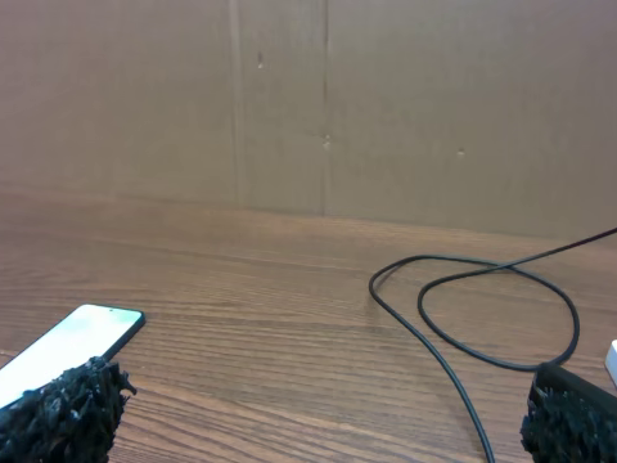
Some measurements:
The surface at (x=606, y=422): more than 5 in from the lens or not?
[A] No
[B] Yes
A
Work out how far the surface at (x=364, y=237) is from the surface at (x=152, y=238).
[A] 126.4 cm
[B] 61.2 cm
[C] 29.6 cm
C
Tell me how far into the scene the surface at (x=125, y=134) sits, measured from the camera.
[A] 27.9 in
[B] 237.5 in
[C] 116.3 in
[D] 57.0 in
A
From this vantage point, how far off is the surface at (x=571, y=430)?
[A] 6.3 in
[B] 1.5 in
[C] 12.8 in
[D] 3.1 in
D
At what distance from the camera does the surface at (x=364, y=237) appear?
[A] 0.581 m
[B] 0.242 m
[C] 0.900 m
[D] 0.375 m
A
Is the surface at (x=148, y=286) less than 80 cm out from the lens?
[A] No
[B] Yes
B
